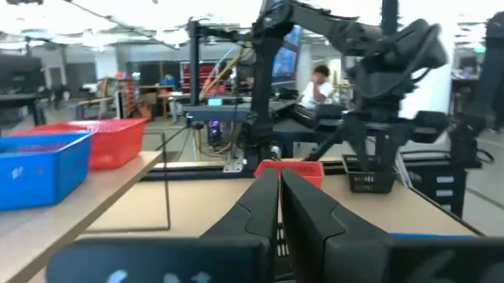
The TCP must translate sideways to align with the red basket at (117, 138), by 210 mm left.
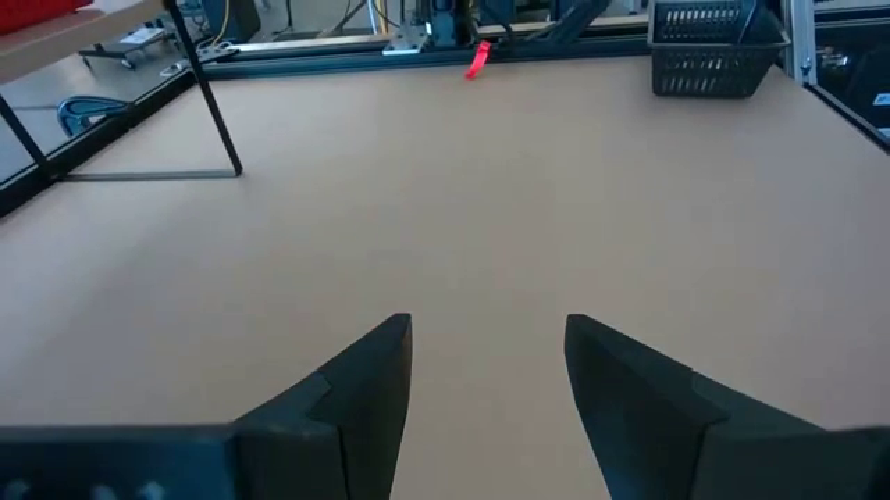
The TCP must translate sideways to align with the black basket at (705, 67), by 223 mm right.
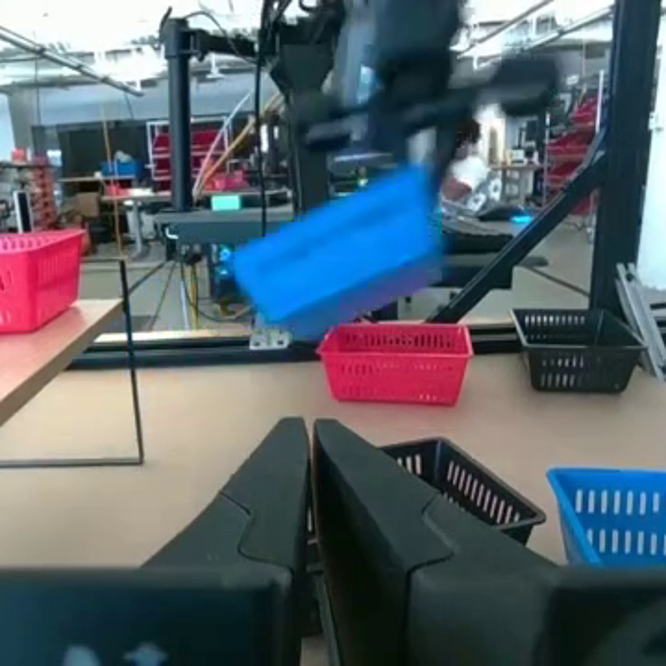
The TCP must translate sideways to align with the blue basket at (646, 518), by 234 mm right.
